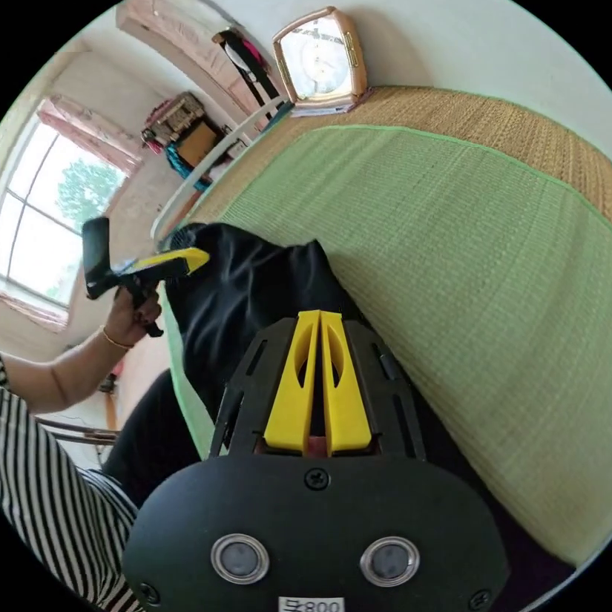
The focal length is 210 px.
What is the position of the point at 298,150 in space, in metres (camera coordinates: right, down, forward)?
(-0.025, -0.430, 0.487)

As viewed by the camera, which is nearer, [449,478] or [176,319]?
[449,478]

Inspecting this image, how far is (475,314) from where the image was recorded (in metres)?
0.176

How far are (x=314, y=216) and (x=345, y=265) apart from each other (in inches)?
5.09

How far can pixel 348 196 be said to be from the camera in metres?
0.329

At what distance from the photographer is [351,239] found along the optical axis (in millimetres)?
294

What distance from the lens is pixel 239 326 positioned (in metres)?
0.317

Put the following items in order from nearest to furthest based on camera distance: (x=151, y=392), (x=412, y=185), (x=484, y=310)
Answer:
(x=484, y=310), (x=412, y=185), (x=151, y=392)

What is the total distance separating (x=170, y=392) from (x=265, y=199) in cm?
48.4

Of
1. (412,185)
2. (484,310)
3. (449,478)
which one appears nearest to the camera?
(449,478)

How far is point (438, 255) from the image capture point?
0.218 meters

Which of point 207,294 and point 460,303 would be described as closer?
point 460,303

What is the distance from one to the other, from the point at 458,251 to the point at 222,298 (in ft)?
1.218

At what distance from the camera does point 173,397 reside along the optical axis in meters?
0.357

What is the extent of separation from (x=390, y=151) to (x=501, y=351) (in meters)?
0.378

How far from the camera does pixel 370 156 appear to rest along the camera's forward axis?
1.102 feet

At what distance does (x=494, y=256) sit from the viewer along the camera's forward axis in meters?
0.178

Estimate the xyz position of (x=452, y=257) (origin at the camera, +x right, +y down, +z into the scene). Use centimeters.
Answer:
(17.4, -6.1, 20.8)

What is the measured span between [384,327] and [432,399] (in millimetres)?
96

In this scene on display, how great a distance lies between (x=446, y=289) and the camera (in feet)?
0.663

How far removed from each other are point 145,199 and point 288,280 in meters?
3.062

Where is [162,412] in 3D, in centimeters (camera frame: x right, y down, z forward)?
(-30.4, 21.5, 34.0)

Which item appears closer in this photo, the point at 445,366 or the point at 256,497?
the point at 256,497
